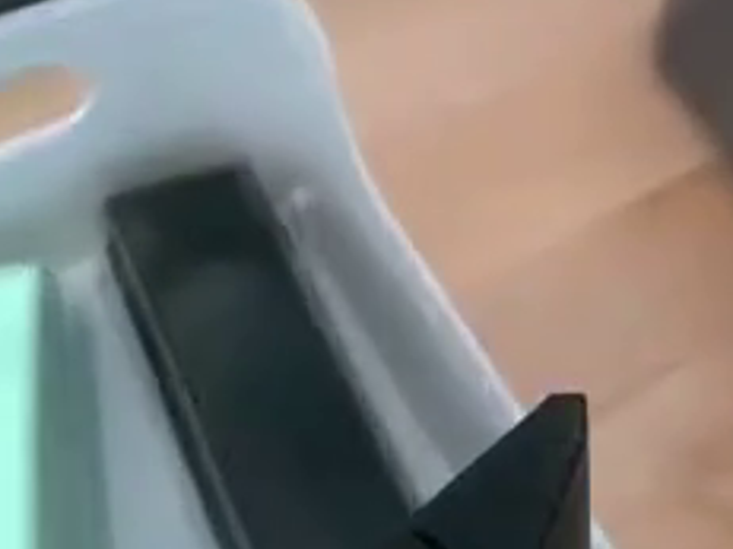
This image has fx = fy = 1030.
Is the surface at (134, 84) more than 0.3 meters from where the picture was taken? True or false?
false
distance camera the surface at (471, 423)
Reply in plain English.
Measured from the camera, the surface at (471, 423) is 0.206 meters away.
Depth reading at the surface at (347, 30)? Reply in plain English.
The camera is separated from the surface at (347, 30) by 0.302 meters.
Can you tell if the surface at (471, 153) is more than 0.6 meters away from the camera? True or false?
false
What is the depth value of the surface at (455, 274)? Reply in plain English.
The estimated depth of the surface at (455, 274) from the camera is 0.269 meters.
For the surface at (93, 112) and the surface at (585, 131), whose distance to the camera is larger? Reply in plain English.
Of the surface at (93, 112) and the surface at (585, 131), the one farther from the camera is the surface at (585, 131).
